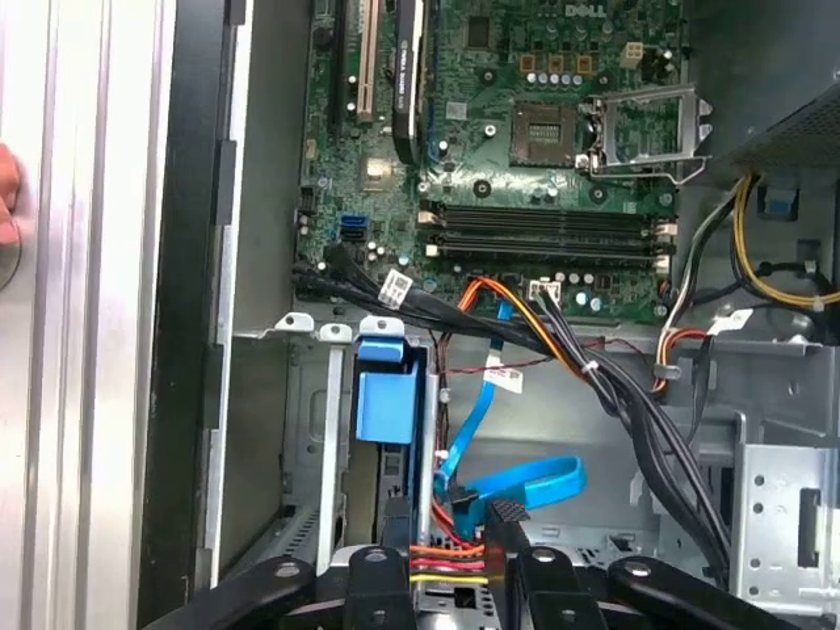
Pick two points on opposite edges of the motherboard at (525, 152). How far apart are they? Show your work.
Physical span ≈ 22.7 cm
Endpoints: (304, 134), (660, 163)
Span in the image = sqrt((660 - 304)^2 + (163 - 134)^2) = 357 px
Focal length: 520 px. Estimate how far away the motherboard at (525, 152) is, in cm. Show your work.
Distance from the camera = focal length * physical span / span in the image = 520 * 22.7 / 357 = 33.1 cm
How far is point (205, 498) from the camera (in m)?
0.19
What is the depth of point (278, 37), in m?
0.28
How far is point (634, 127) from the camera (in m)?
0.33
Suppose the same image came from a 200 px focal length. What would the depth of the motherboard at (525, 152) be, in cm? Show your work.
Distance from the camera = focal length * physical span / span in the image = 200 * 22.7 / 357 = 12.7 cm
